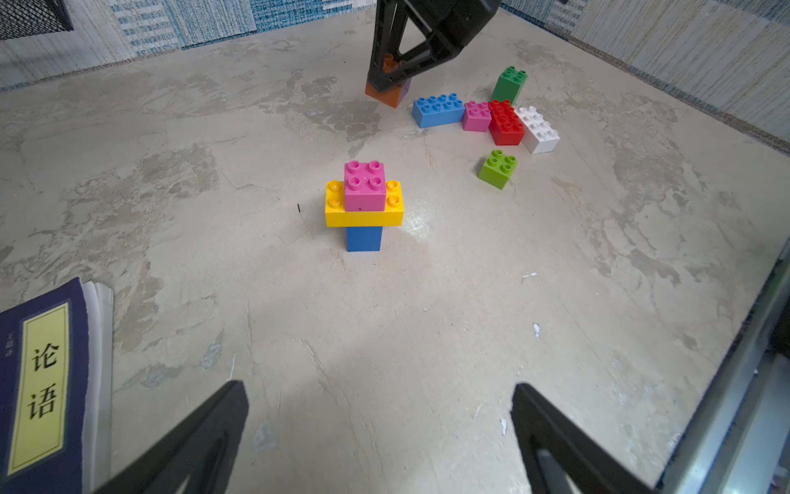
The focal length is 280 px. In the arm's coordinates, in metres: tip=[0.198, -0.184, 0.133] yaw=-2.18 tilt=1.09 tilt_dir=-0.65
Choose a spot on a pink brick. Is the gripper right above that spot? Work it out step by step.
Pink brick: at (364, 186)
Where the gripper would land: (372, 423)
Offset right in the picture ≈ -0.010 m
Offset up in the picture ≈ 0.135 m
Picture right, in the arm's axes = (cos(yaw), sin(yaw)) = (cos(-2.18), sin(-2.18)) = (-0.572, -0.820)
Picture up, in the arm's axes = (-sin(yaw), cos(yaw)) = (0.820, -0.572)
Move = offset right · picture right + offset up · picture up = -0.010 · (-0.572, -0.820) + 0.135 · (0.820, -0.572) = (0.116, -0.069) m
Target = tip + move = (0.198, -0.184) + (0.116, -0.069) = (0.314, -0.253) m
Length of the move = √(0.116² + (-0.069)²) = 0.135 m
Lined up (within 0.02 m)? 0.135 ≥ 0.02, so no
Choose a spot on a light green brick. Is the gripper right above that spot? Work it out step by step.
Light green brick: at (498, 167)
Where the gripper would land: (372, 423)
Offset right in the picture ≈ 0.137 m
Offset up in the picture ≈ 0.225 m
Picture right, in the arm's axes = (cos(yaw), sin(yaw)) = (cos(-2.18), sin(-2.18)) = (-0.572, -0.820)
Picture up, in the arm's axes = (-sin(yaw), cos(yaw)) = (0.820, -0.572)
Move = offset right · picture right + offset up · picture up = 0.137 · (-0.572, -0.820) + 0.225 · (0.820, -0.572) = (0.106, -0.241) m
Target = tip + move = (0.198, -0.184) + (0.106, -0.241) = (0.304, -0.425) m
Length of the move = √(0.106² + (-0.241)²) = 0.263 m
Lined up (within 0.02 m)? 0.263 ≥ 0.02, so no
